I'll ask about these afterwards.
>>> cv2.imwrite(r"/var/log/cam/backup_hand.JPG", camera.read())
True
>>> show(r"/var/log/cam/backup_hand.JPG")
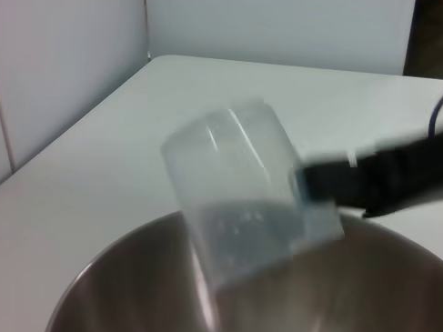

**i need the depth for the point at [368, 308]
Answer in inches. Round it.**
around 13 in

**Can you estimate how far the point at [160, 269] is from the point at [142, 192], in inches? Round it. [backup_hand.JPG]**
around 8 in

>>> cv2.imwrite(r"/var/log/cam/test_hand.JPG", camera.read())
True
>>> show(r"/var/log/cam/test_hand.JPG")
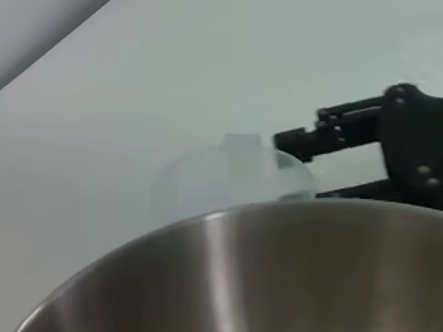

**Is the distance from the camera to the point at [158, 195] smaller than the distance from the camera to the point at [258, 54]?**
yep

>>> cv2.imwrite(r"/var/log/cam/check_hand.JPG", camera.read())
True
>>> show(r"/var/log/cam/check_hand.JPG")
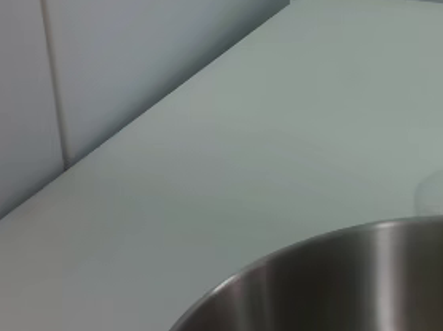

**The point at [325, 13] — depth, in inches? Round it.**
around 32 in

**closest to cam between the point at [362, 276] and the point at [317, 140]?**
the point at [362, 276]

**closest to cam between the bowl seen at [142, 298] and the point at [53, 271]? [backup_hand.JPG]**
the bowl seen at [142, 298]

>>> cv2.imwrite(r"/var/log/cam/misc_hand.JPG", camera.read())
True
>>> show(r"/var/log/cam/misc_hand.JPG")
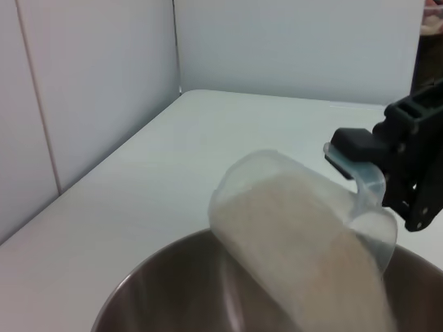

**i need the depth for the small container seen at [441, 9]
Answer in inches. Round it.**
around 37 in

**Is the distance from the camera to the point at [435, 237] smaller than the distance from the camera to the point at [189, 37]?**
yep

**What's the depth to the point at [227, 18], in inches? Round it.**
around 32 in

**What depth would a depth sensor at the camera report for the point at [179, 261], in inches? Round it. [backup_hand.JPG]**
around 14 in

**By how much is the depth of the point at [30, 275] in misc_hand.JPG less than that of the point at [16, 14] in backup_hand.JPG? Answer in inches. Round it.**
3 in

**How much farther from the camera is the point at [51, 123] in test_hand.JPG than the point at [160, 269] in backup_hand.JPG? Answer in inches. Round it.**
10 in

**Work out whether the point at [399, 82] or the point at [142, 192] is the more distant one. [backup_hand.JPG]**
the point at [399, 82]

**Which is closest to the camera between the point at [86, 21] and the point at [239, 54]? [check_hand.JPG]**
the point at [86, 21]

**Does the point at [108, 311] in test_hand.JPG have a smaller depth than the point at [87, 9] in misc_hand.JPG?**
yep

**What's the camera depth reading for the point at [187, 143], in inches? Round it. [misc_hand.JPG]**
around 27 in

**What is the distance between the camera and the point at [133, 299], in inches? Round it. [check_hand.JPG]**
around 19 in

